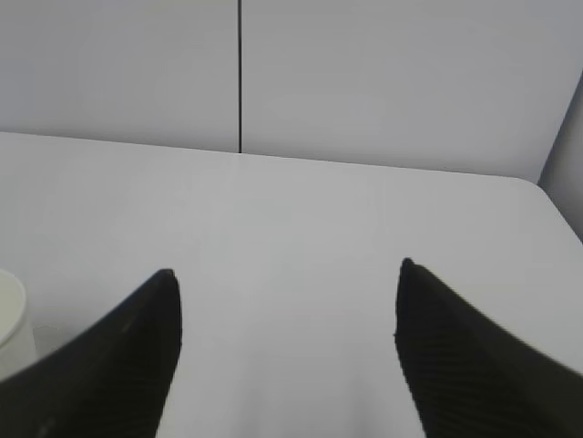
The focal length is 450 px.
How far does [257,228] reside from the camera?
1.451 feet

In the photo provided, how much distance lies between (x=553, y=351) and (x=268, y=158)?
357 millimetres

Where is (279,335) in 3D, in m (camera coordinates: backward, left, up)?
(-0.340, 0.011, -0.101)

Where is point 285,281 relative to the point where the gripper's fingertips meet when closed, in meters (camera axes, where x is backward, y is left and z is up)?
(-0.265, 0.006, -0.043)

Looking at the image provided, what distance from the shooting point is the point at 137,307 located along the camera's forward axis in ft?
0.31

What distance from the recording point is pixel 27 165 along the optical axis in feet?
1.66

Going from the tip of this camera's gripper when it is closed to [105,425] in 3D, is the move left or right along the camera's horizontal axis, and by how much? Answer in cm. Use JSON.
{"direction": "left", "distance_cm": 2.9}

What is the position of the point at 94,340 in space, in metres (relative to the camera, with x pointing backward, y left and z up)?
(-0.082, 0.036, -0.025)

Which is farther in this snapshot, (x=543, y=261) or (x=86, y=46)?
(x=86, y=46)

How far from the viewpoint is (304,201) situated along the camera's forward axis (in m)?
0.49

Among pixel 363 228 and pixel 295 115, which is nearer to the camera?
pixel 363 228

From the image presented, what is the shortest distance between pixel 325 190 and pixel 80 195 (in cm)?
26.1

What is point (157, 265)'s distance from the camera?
1.282 ft

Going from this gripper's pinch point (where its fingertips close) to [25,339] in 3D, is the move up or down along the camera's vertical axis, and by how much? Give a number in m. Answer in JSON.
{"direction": "down", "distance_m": 0.046}

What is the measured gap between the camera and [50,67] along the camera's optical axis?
1.727ft

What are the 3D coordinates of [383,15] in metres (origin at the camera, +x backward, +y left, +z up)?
(-0.483, -0.097, 0.201)

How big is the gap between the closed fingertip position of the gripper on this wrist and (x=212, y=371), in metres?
0.22

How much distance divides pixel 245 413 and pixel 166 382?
20.3 cm

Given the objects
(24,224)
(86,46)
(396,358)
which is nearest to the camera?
(396,358)

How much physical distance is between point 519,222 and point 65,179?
1.618 ft

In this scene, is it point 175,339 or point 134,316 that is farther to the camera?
point 175,339

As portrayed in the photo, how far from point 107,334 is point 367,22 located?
474 millimetres

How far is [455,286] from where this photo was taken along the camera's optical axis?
0.40m

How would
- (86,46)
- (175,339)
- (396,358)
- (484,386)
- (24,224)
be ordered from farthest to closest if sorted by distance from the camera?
(86,46) > (24,224) > (396,358) > (175,339) > (484,386)

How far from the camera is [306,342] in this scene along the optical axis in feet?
1.10

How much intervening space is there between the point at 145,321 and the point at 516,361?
2.74 inches

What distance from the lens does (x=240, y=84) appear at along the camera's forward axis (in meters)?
0.53
